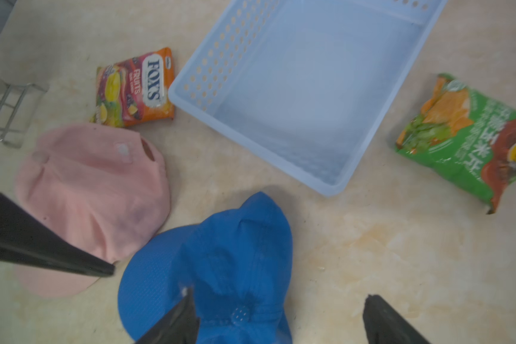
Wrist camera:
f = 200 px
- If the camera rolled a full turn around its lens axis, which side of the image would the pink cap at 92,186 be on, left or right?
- Left
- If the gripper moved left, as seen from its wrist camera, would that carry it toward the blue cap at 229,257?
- Yes
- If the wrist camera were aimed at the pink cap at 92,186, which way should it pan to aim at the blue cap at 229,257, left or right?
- Right
